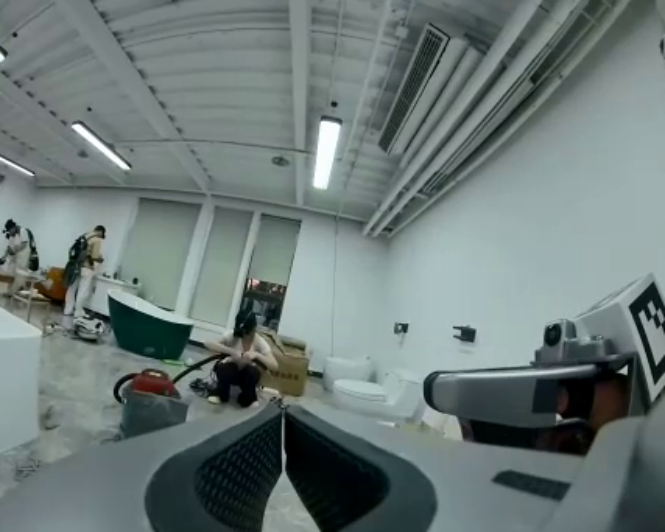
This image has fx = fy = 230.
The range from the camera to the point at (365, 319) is 3.9 m.
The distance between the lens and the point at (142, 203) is 3.8 m.
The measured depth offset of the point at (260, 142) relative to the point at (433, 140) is 0.8 m.
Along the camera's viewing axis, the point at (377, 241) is 4.2 m out.
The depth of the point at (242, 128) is 2.5 m.
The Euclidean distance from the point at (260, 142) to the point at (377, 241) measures 2.5 m.
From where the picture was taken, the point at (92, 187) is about 3.6 m away.
